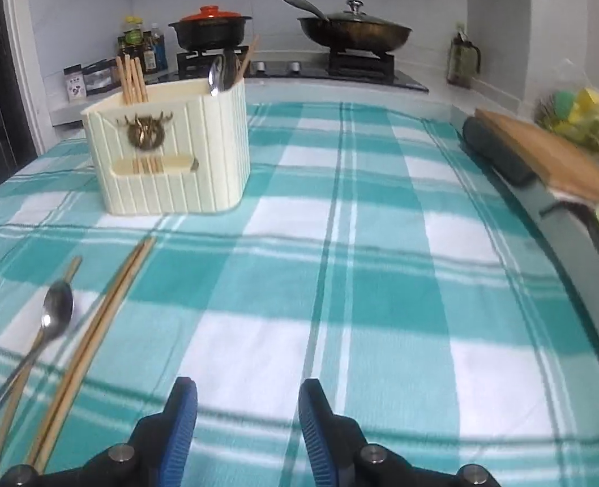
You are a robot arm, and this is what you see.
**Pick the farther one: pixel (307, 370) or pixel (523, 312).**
Pixel (523, 312).

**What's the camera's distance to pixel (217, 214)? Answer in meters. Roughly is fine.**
About 0.35 m.

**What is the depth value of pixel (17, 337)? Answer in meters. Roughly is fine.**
About 0.20 m.

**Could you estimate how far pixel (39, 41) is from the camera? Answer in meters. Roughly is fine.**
About 0.64 m.

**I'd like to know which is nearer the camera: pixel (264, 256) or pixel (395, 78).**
Pixel (264, 256).

